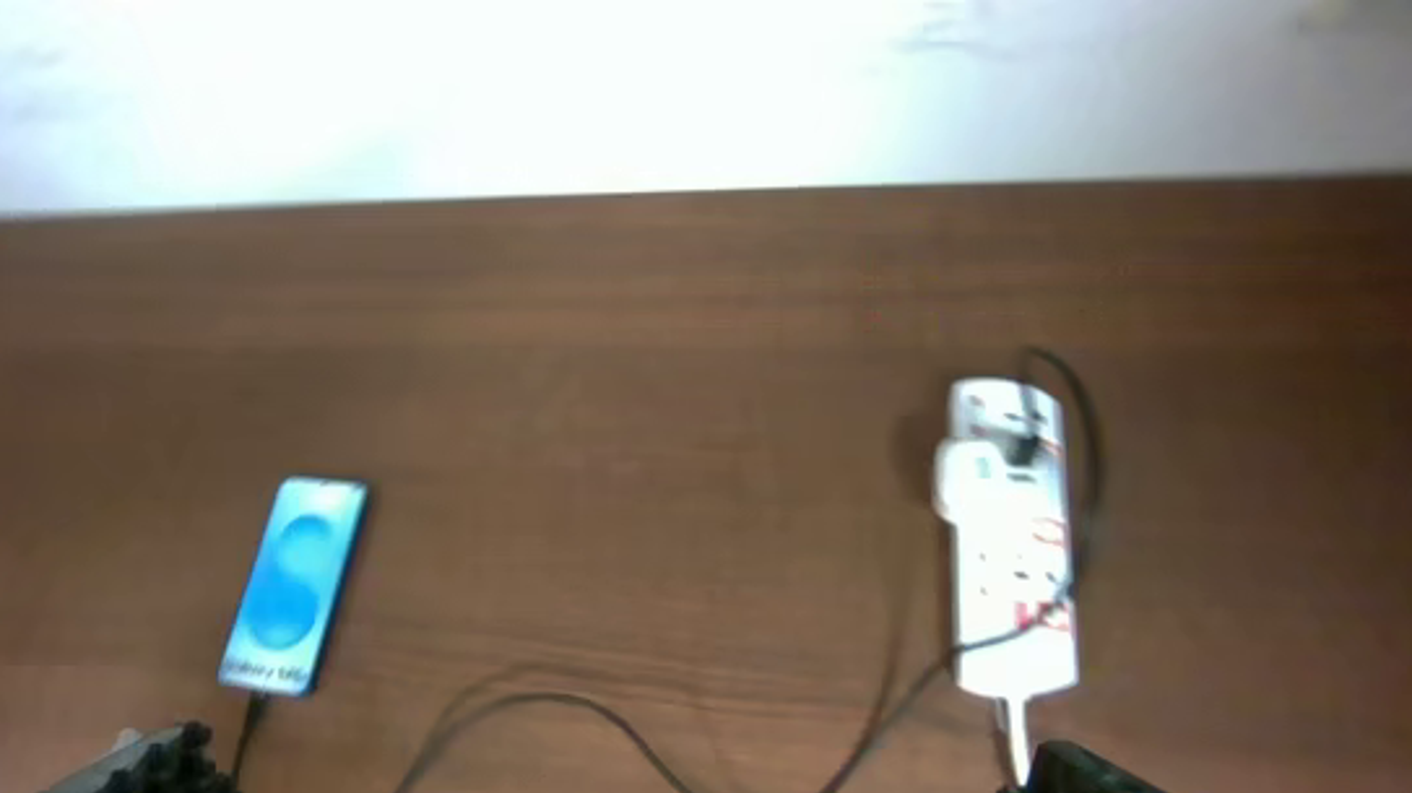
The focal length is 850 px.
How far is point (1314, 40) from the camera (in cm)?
53.0
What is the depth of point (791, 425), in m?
0.612
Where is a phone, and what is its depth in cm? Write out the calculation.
Position in the image: (271, 661)
Edges: (262, 689), (325, 480)
Apparent size = √((325 - 262)² + (689 - 480)²) = 218 px
Physical size ≈ 15.7 cm
Distance from the camera = focal length · physical size / apparent size = 850 · 15.7 / 218 = 61.2 cm
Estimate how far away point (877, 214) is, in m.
0.673
